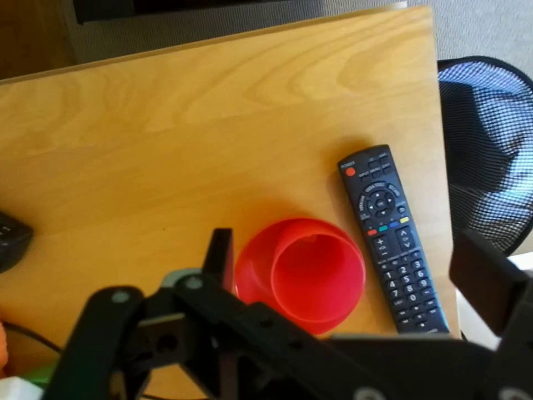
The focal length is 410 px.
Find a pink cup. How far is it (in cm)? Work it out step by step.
Pixel: (320, 278)
Edge pixels: (248, 244), (361, 297)
Apparent size = √((361 - 248)² + (297 - 244)²) = 125 px
Physical size ≈ 10.7 cm
Depth = focal length · physical size / apparent size = 410 · 10.7 / 125 = 35.1 cm
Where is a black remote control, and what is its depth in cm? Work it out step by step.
Pixel: (390, 238)
Edge pixels: (370, 253), (418, 237)
Apparent size = √((418 - 370)² + (253 - 237)²) = 51 px
Physical size ≈ 4.8 cm
Depth = focal length · physical size / apparent size = 410 · 4.8 / 51 = 38.6 cm
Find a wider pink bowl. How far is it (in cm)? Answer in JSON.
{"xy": [253, 273], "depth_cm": 36.5}
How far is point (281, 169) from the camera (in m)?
0.395
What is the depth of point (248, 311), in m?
0.095
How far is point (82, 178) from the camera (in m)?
0.393
